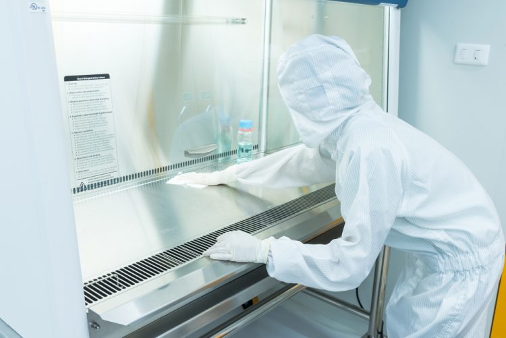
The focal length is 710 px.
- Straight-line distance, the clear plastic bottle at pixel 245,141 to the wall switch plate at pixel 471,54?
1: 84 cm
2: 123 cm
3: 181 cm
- 1
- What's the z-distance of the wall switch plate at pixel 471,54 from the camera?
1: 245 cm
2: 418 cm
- 1
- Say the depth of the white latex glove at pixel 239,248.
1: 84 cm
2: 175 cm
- 2
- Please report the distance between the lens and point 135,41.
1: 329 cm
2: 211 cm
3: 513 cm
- 2
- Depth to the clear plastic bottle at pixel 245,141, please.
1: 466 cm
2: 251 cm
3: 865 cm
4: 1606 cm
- 2
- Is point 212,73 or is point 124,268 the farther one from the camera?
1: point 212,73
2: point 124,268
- 1
